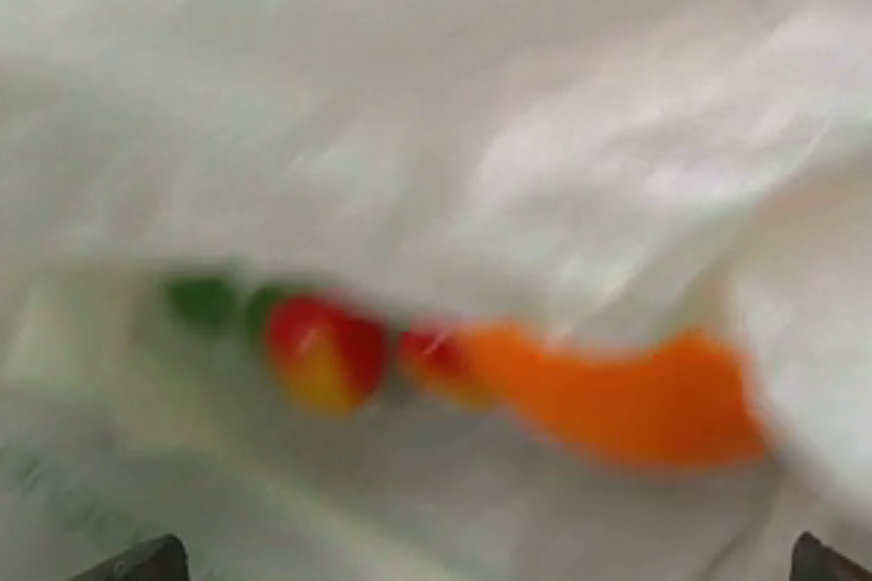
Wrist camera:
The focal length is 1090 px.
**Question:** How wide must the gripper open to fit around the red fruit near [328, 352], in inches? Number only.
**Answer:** 1.0

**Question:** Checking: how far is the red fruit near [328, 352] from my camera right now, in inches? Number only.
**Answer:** 8.6

